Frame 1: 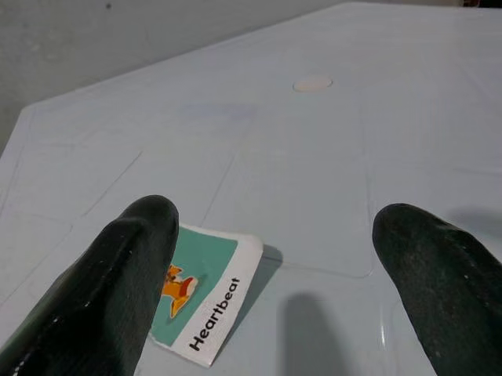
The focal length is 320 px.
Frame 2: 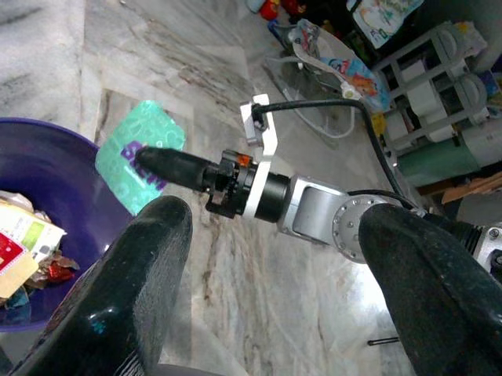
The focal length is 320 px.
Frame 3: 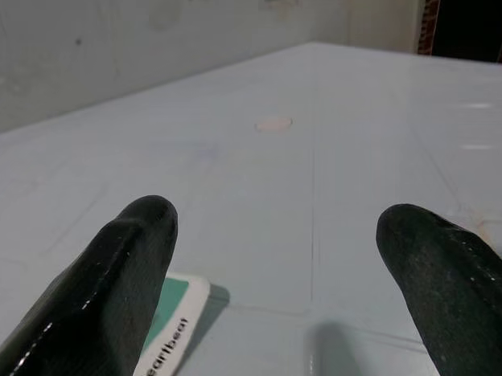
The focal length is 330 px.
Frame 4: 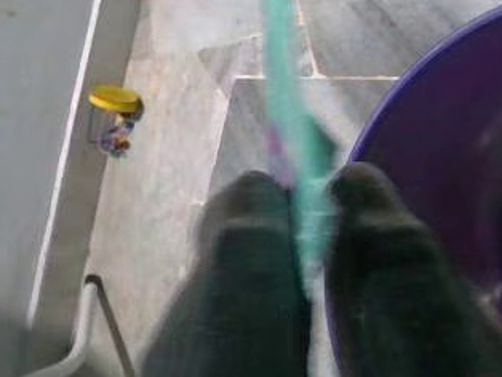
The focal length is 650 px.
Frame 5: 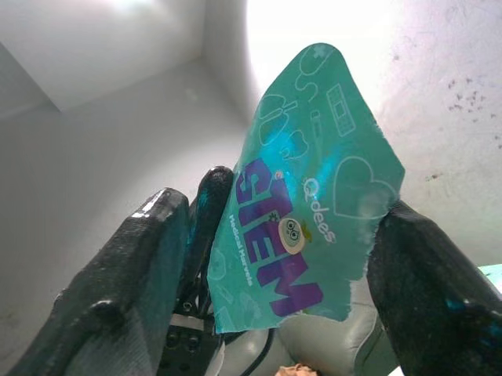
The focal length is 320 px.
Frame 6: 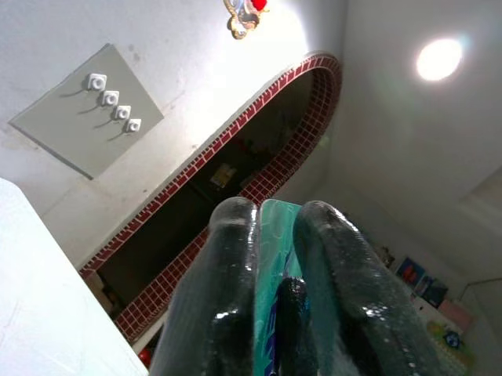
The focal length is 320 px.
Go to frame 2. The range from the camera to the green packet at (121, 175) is 30.9 centimeters.
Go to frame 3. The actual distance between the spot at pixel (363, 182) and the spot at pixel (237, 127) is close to 20.1 centimeters.
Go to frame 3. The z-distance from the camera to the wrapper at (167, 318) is 19.1 centimeters.
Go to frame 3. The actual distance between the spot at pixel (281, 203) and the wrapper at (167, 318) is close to 12.7 centimeters.
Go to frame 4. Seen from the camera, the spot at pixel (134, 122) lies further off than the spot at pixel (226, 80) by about 16.5 centimeters.
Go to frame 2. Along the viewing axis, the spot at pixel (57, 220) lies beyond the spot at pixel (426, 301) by 55.9 centimeters.
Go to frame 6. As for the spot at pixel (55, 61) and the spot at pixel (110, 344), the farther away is the spot at pixel (55, 61).
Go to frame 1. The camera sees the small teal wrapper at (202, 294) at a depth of 16.8 centimeters.
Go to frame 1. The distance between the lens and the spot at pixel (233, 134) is 31.7 centimeters.
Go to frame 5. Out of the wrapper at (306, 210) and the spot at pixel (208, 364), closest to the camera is the wrapper at (306, 210).
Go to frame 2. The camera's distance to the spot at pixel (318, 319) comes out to 124.9 centimeters.
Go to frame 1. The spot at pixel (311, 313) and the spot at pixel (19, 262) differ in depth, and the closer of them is the spot at pixel (311, 313).
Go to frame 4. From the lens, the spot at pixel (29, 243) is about 114.1 centimeters away.
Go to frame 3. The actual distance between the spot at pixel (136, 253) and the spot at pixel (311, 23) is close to 95.3 centimeters.
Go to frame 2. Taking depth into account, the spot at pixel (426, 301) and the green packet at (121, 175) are 29.5 centimeters apart.
